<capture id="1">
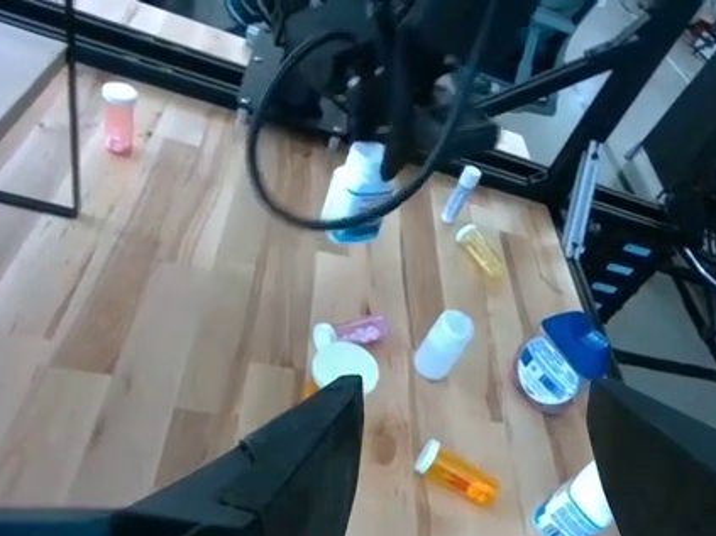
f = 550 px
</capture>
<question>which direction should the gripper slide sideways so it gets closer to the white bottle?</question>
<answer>right</answer>
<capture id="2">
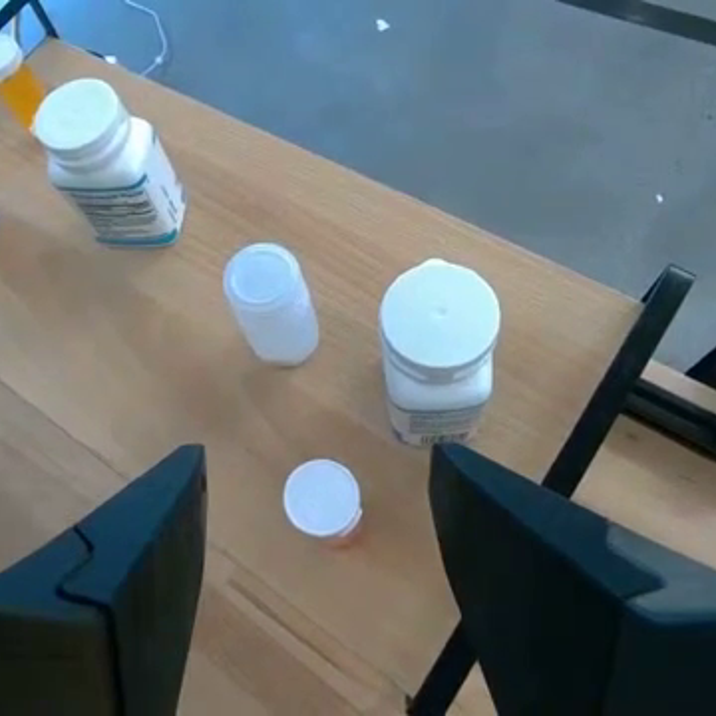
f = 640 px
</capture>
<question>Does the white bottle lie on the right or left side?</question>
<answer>left</answer>
